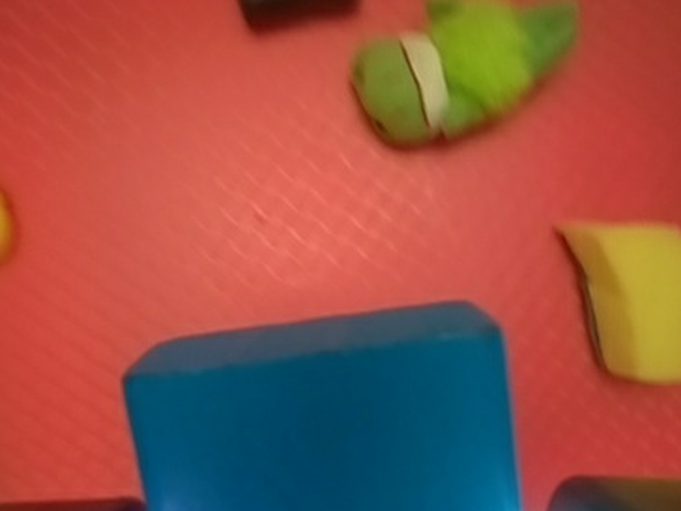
Q: In this picture, how far from the camera is the spot at <58, 191>?
(a) 23cm (b) 11cm
A: (a) 23cm
Q: Work out how far the spot at <352, 261> is from the camera's viewpoint.
(a) 63cm (b) 15cm (c) 24cm (d) 39cm
A: (c) 24cm
Q: distance the spot at <58, 191> and the spot at <332, 145>
(a) 15cm (b) 21cm (c) 10cm
A: (c) 10cm
Q: What is the distance between the camera and the spot at <429, 130>?
(a) 21cm (b) 34cm
A: (a) 21cm
Q: What distance is the spot at <120, 257> from the camera at?
(a) 38cm (b) 105cm (c) 23cm (d) 63cm
A: (c) 23cm
